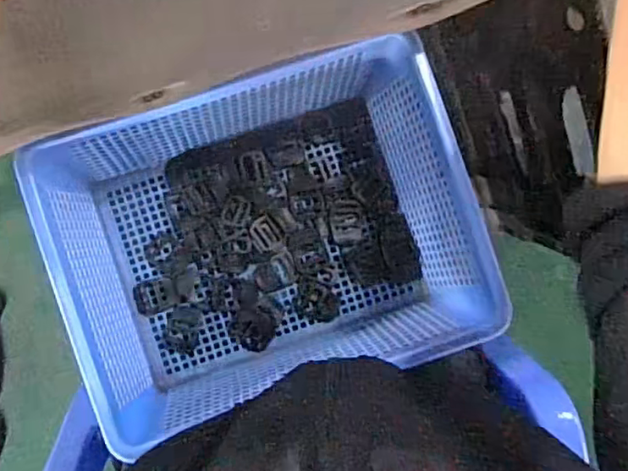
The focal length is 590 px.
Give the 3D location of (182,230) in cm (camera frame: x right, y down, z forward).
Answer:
(-11.5, -0.4, 50.8)

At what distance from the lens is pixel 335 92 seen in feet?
1.641

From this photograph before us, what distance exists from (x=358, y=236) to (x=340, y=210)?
0.028 m

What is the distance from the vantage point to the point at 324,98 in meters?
0.502

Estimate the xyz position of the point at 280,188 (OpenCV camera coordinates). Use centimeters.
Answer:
(-3.0, -4.1, 51.7)

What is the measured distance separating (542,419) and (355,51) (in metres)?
0.335

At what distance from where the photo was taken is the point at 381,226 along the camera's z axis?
53.4 cm

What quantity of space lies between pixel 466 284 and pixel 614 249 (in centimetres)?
16.3

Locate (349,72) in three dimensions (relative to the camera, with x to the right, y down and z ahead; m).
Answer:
(0.028, -0.131, 0.481)

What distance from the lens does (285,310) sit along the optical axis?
0.519 metres

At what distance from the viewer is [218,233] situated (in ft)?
1.669

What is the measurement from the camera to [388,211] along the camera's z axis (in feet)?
1.755

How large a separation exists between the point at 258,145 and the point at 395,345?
8.02 inches

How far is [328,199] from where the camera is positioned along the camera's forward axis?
52.4 cm

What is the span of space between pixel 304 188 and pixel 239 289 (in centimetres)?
10.5

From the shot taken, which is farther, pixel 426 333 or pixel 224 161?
pixel 224 161

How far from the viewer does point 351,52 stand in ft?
1.494

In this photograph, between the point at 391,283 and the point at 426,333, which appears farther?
the point at 391,283

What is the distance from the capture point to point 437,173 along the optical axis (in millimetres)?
461

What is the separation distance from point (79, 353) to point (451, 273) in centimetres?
29.1

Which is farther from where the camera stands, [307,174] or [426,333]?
[307,174]
